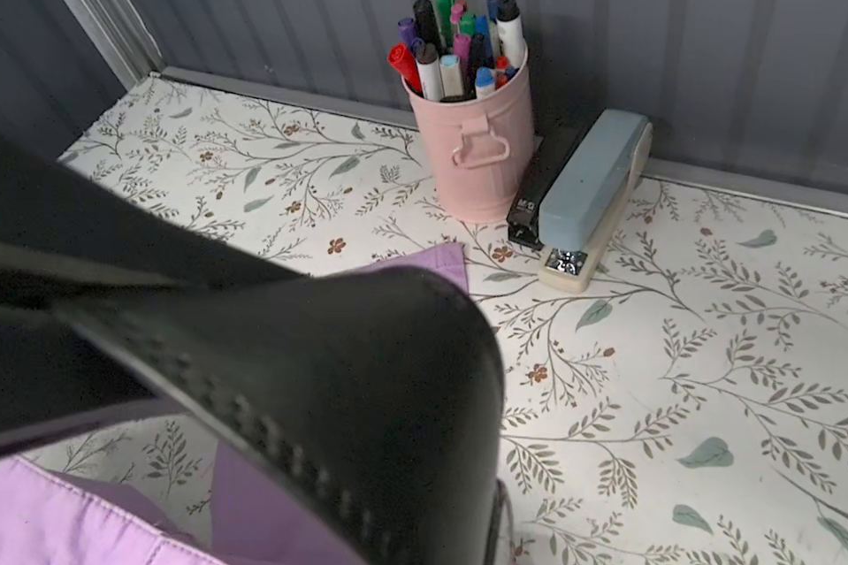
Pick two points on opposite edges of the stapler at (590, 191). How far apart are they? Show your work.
Physical size ≈ 14.3 cm
Opposite edges: (545, 284), (629, 112)
Apparent size = √((629 - 545)² + (284 - 112)²) = 191 px
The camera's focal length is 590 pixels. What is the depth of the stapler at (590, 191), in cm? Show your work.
Distance from the camera = focal length × physical size / apparent size = 590 × 14.3 / 191 = 44.2 cm
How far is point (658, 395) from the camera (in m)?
0.388
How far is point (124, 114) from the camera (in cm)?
69.0
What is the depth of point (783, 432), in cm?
36.1
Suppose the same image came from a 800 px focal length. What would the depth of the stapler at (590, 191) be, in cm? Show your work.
Distance from the camera = focal length × physical size / apparent size = 800 × 14.3 / 191 = 59.9 cm
